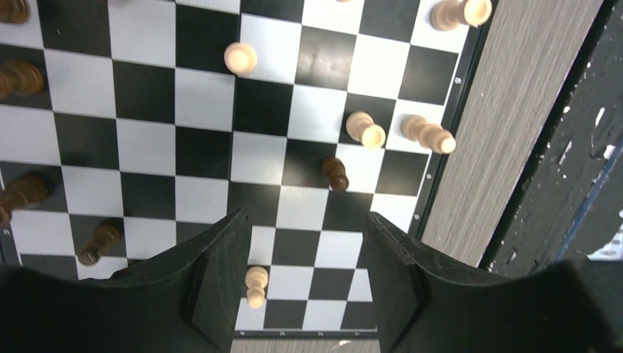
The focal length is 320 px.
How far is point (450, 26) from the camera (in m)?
0.170
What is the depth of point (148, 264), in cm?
8.3
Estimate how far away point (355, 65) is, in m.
0.182
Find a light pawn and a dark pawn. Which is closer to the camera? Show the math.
Light pawn: pixel (256, 285), depth ≈ 21.7 cm
Dark pawn: pixel (335, 173), depth ≈ 18.6 cm
Compare the depths: 18.6 < 21.7
Closer to the camera: dark pawn
